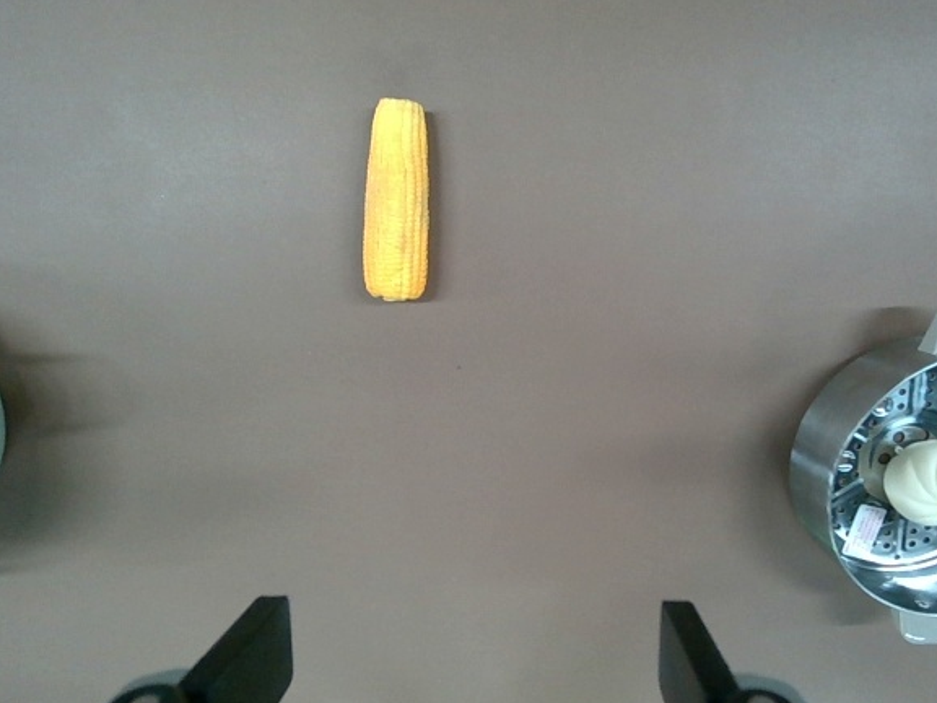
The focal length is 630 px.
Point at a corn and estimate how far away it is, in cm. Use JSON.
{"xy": [397, 165], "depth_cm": 48.0}
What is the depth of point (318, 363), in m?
0.560
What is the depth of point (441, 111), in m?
0.511
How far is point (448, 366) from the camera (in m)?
0.564
